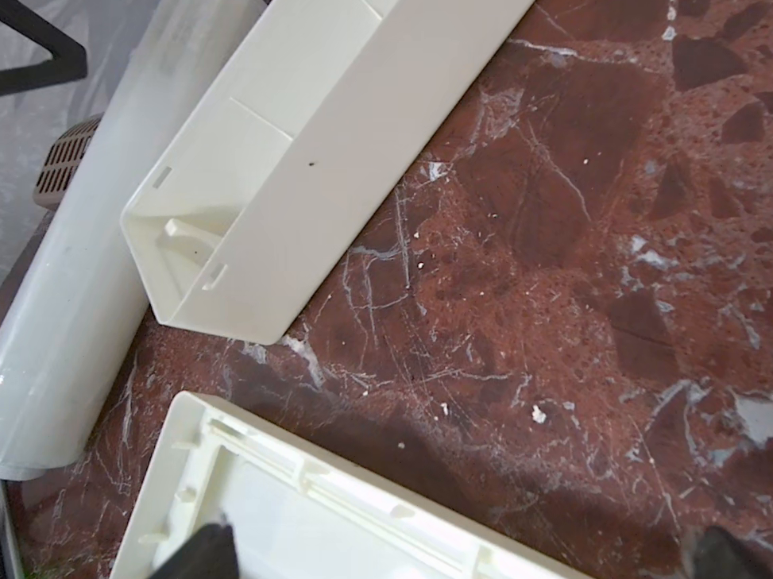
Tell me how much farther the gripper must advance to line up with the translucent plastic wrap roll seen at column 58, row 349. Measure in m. Roughly 0.189 metres.
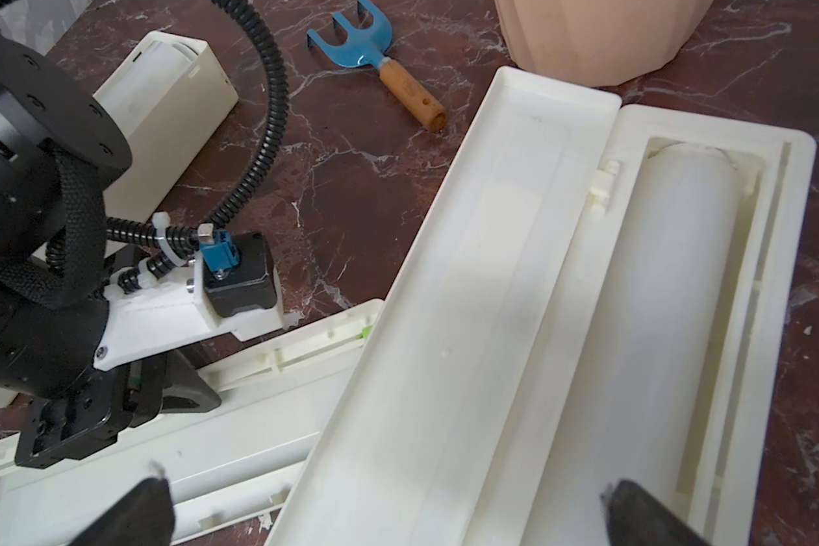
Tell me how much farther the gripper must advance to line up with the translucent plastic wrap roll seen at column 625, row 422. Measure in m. Roughly 0.083 metres.
